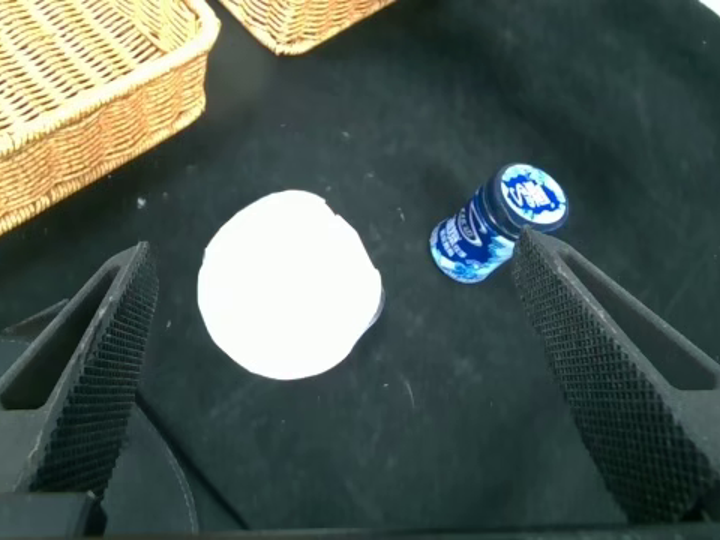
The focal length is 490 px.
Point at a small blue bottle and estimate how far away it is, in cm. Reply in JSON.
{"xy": [519, 200], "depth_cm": 26.9}
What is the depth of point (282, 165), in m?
0.332
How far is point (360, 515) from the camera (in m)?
0.254
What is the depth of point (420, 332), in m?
0.309
